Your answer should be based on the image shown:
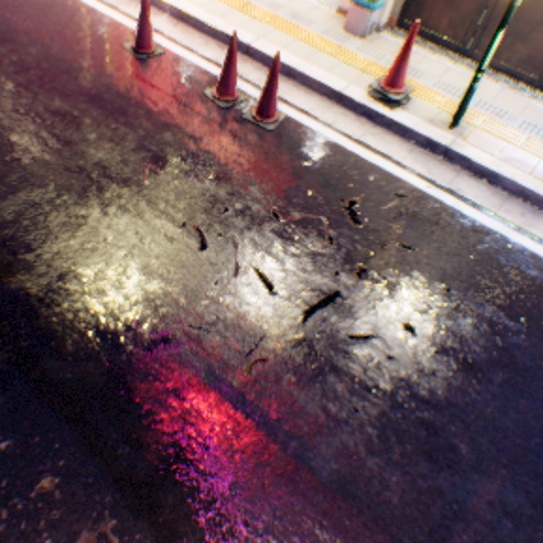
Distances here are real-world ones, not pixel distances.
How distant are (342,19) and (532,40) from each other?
2418mm

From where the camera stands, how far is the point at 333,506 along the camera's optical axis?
13.7ft

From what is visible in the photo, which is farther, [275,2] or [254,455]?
[275,2]

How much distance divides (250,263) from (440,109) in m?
3.35

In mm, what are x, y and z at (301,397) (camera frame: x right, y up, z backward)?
(196, -907, -4641)

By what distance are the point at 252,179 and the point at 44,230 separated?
2130 mm

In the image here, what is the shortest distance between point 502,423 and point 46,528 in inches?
131

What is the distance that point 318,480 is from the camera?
4274 mm

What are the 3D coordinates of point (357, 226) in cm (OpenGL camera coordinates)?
(81, 47, -593)

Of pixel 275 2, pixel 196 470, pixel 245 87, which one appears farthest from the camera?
pixel 275 2

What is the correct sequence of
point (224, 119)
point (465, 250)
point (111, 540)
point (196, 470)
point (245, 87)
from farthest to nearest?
point (245, 87) > point (224, 119) > point (465, 250) > point (196, 470) > point (111, 540)

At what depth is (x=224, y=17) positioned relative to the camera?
774 cm

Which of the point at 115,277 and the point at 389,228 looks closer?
the point at 115,277

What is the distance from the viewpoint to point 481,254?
6003mm

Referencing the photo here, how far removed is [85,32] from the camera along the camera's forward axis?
24.0 feet

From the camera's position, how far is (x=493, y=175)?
6.59 meters

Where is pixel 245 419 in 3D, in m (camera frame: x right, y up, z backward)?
(-0.21, -1.03, -4.43)

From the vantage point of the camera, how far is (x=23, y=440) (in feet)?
13.1

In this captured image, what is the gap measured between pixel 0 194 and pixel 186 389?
8.50 feet

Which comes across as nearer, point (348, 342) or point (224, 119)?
point (348, 342)

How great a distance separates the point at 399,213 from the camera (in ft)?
20.2

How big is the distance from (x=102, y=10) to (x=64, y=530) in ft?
21.7

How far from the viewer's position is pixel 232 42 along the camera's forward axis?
636 centimetres
